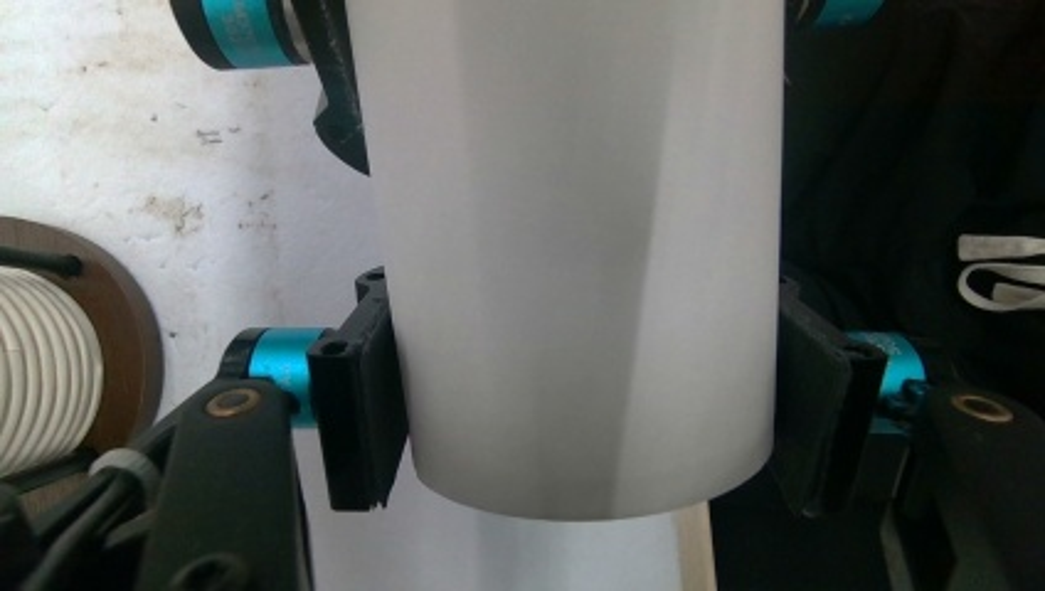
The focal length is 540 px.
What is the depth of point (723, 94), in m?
0.065
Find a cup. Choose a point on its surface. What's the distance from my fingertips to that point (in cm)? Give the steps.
Where the fingertips would meet: at (568, 330), depth ≈ 11.4 cm
Cup: at (580, 247), depth ≈ 6.6 cm
Forward = object depth - fingertip depth = 6.6 - 11.4 = -4.8 cm
Right of the fingertips ≈ -0.3 cm
Down from the fingertips ≈ -1.3 cm
Total distance = sqrt(forward^2 + right^2 + down^2) = sqrt((-4.8)^2 + (-0.3)^2 + (-1.3)^2) = 5.0 cm
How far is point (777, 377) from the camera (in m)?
0.087
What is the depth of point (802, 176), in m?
0.338
